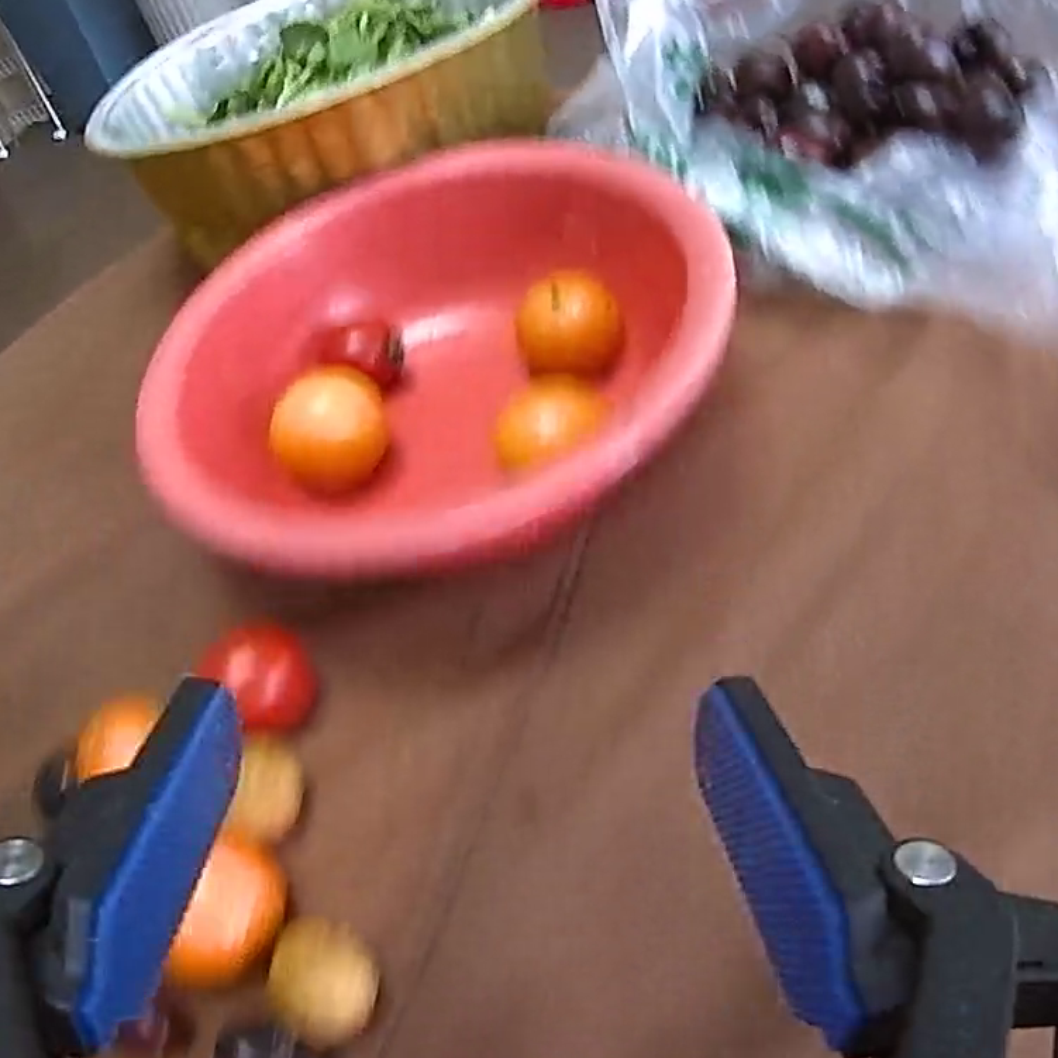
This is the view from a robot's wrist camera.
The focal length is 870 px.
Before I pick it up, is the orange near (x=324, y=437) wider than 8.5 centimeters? no
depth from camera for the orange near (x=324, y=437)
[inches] Close to 11.0 inches.
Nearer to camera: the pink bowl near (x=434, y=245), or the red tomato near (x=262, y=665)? Going with the red tomato.
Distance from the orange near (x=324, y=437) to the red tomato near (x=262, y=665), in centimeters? I get 8.2 centimeters.
